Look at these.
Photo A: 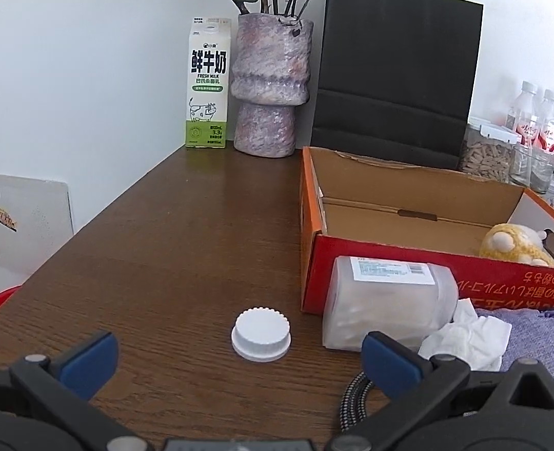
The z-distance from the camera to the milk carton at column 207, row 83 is 61.9 cm.
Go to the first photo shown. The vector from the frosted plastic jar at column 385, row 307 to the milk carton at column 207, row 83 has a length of 51.7 cm.
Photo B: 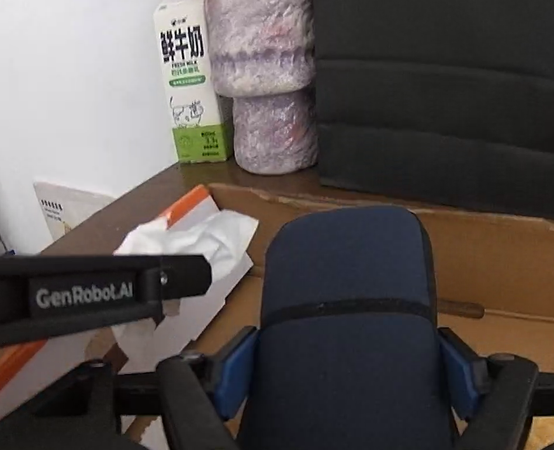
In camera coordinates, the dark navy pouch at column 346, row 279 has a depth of 14.1 cm.
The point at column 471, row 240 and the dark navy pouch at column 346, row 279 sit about 12.8 cm from each other.
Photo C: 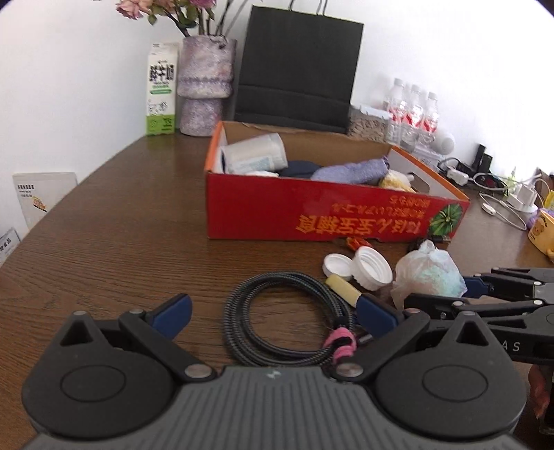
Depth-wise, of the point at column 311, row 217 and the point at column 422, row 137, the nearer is the point at column 311, row 217.
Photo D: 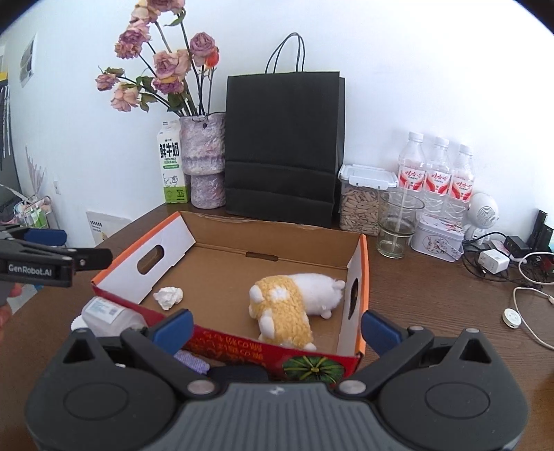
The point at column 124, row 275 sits 32.1 cm from the camera.
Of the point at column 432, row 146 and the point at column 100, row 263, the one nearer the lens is the point at column 100, row 263.
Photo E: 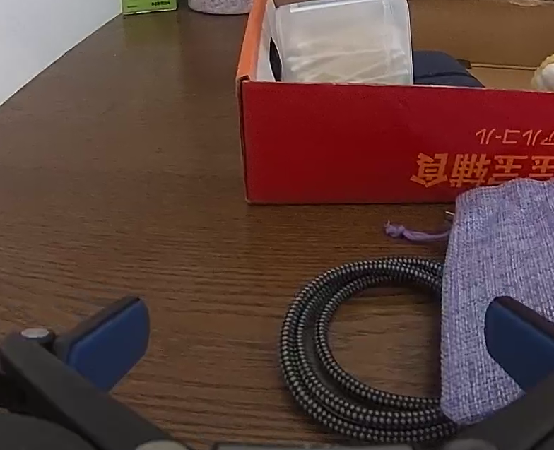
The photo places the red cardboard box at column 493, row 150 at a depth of 25.6 cm.
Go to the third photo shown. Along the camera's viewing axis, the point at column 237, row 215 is 23.8 cm out.
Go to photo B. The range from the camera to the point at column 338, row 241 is 15.7 cm.
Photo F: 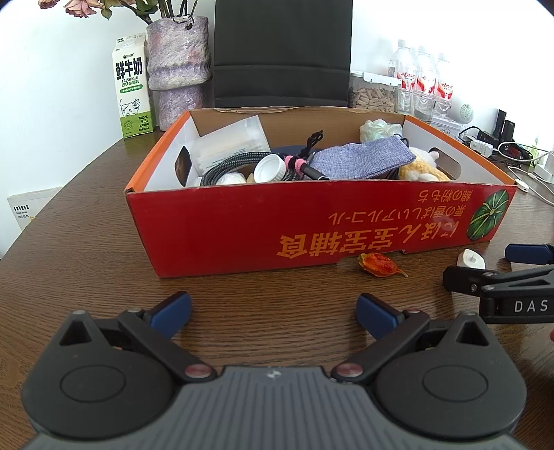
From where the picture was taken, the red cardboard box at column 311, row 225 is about 15.6 cm away.
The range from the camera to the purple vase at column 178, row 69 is 39.1 cm.
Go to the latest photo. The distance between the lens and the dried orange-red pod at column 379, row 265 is 17.0 cm.
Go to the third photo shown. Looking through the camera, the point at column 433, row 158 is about 57.1 cm away.
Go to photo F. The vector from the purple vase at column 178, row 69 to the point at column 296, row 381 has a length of 51.2 cm.
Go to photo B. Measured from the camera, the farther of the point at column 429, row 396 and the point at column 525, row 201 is the point at column 525, row 201.
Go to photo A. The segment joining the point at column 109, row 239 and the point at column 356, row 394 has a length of 28.0 cm.
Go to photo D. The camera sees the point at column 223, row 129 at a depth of 55.6 cm.
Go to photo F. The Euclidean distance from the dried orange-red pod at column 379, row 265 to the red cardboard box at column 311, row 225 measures 5.9 cm.
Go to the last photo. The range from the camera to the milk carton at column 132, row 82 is 41.4 cm.
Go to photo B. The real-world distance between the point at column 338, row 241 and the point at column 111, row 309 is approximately 8.4 cm.
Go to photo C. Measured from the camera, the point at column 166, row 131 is 56.4 cm away.
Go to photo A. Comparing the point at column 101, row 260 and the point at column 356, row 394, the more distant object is the point at column 101, row 260.
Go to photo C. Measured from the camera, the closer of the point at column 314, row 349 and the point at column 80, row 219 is the point at column 314, row 349.
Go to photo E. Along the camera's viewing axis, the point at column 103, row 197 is 29.5 cm out.
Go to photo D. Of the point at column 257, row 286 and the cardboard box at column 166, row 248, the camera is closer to the point at column 257, row 286.
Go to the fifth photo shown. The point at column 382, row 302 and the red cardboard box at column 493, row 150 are 10.2 cm apart.
